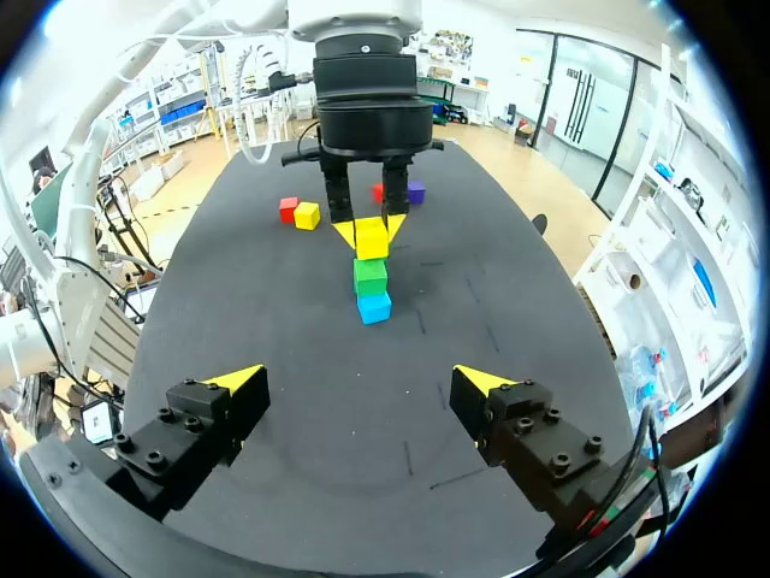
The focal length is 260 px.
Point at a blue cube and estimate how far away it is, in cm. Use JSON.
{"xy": [375, 306], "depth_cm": 26.3}
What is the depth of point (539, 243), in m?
0.393
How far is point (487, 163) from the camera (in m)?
2.448
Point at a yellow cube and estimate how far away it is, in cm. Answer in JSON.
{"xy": [369, 229], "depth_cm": 24.7}
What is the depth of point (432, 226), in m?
0.399
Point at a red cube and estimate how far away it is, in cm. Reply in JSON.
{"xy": [290, 204], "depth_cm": 37.9}
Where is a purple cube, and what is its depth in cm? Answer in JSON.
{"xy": [415, 187], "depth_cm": 42.4}
